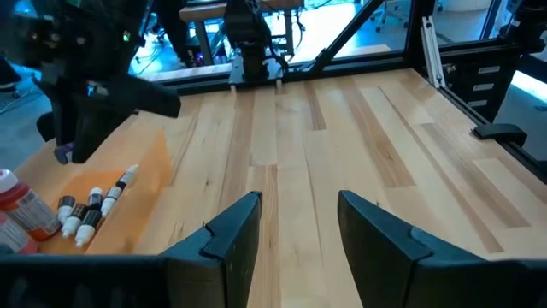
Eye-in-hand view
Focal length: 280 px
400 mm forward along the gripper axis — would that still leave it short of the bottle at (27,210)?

no

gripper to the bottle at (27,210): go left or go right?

The side of the gripper that the bottle at (27,210) is on is the left.

